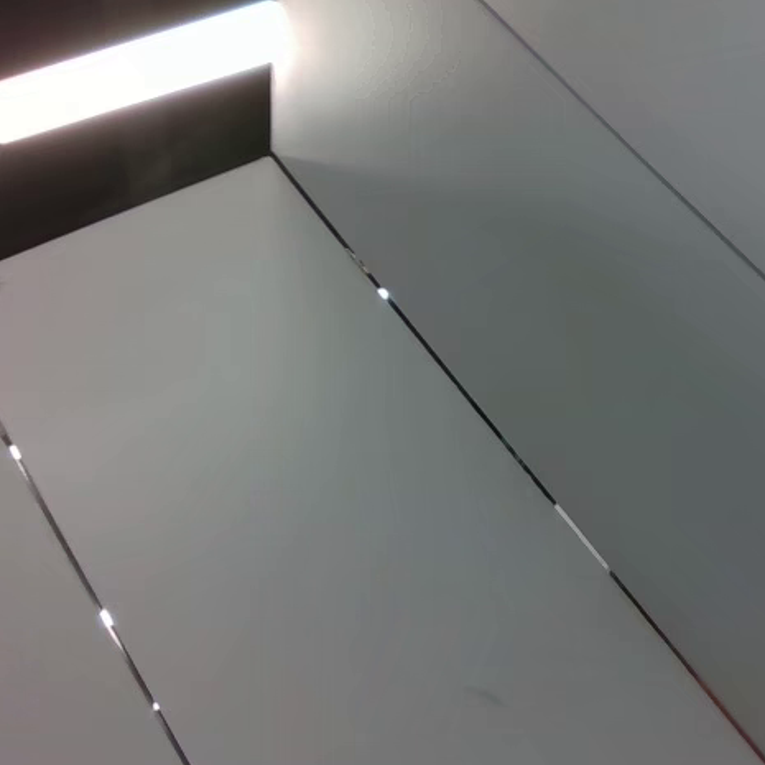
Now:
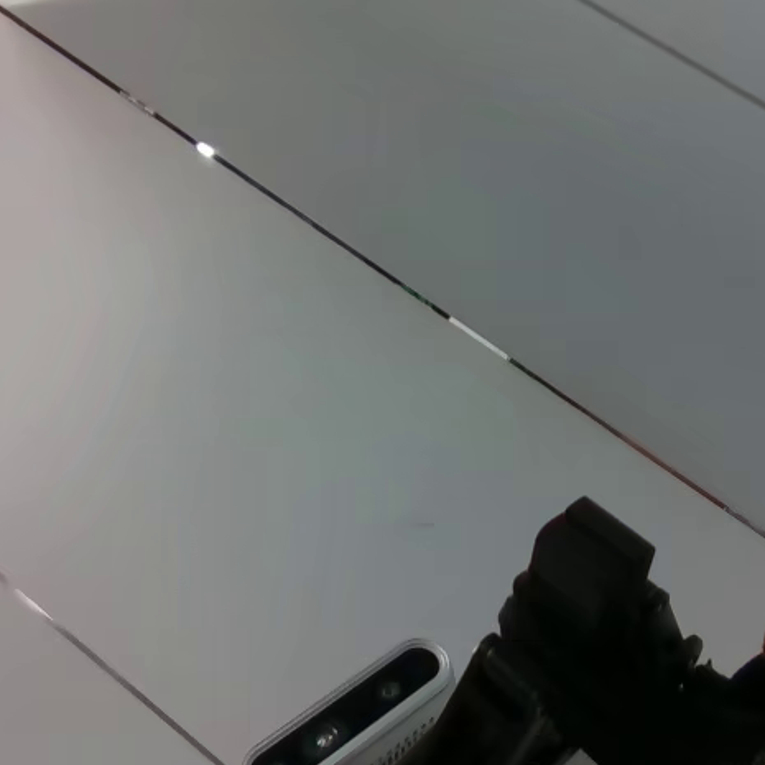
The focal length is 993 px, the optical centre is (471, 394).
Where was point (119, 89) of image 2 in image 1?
[346, 246]
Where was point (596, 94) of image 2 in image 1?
[762, 367]
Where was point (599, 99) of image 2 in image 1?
[763, 372]
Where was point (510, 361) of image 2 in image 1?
[610, 572]
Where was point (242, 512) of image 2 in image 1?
[330, 630]
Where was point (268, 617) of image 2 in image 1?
[322, 735]
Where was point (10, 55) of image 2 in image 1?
[269, 192]
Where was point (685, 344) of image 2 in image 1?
out of view
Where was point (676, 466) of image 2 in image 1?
[737, 722]
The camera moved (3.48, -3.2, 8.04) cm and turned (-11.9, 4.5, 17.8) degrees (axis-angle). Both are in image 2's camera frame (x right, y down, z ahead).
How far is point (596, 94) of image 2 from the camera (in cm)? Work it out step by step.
In image 1: (762, 367)
Lens distortion: small
With the camera's turn undone = (762, 367) rotated by (11.9, -4.5, -17.8) degrees = (634, 84)
Disparity in x = 634 - 596 = 38 px
Pixels from centre = 634 - 471 = 163 px
Depth = (focal length * move right - pixels from centre * move ahead) / disparity = (993 * 3.48 - 163 * 8.04) / 38 = (3455.64 - 1310.52) / 38 = 2145.12 / 38 = 56.5 cm
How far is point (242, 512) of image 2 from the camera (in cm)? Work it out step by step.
In image 1: (330, 630)
Lens distortion: small
With the camera's turn undone = (330, 630) rotated by (11.9, -4.5, -17.8) degrees = (302, 467)
Disparity in x = 302 - 242 = 60 px
Pixels from centre = 302 - 471 = -169 px
Depth = (focal length * move right - pixels from centre * move ahead) / disparity = (993 * 3.48 - (-169) * 8.04) / 60 = (3455.64 - (-1358.76)) / 60 = 4814.4 / 60 = 80.2 cm
